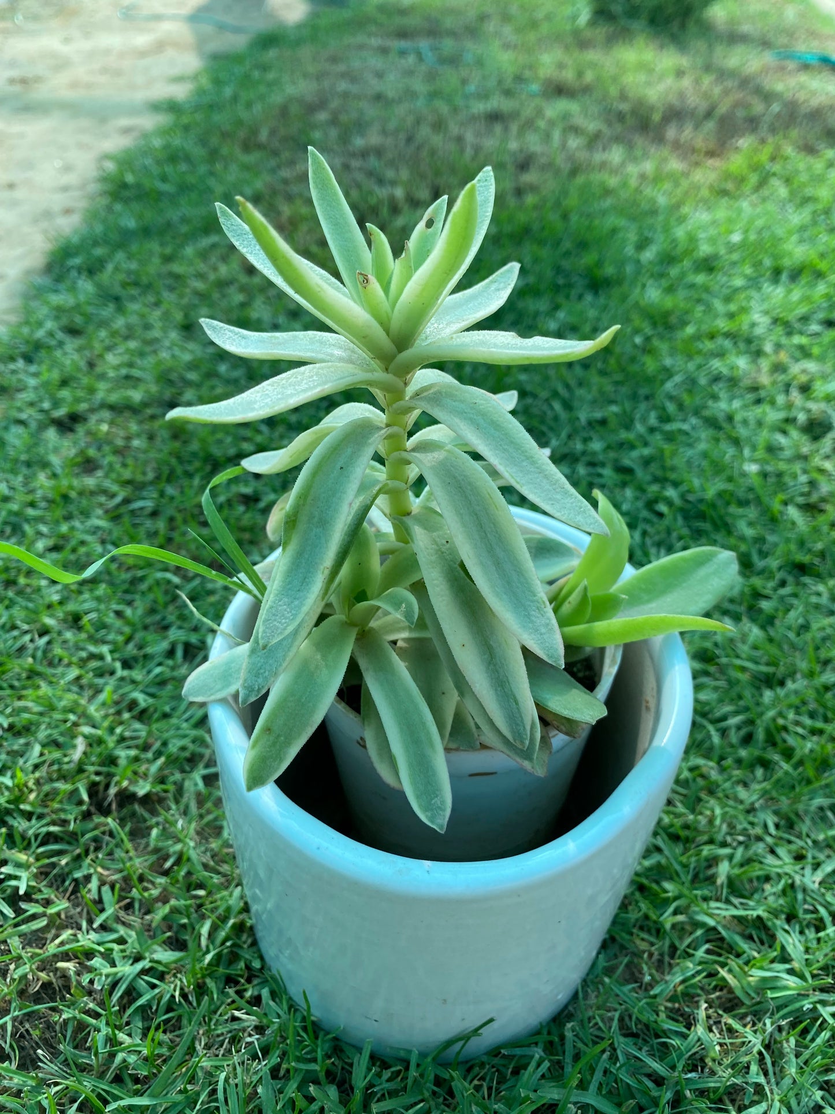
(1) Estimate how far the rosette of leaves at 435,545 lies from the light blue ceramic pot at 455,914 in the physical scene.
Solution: ~10.5 centimeters
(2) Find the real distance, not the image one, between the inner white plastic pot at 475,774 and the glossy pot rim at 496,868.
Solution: About 4.1 centimeters apart.
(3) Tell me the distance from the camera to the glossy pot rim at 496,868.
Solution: 32.9 centimeters or so.
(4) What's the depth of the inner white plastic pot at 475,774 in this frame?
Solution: 36.5 centimeters, roughly.
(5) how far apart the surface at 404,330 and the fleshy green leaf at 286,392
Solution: Looks like 3.7 centimeters.
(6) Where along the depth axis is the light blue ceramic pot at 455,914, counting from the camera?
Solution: That's 32.9 centimeters.
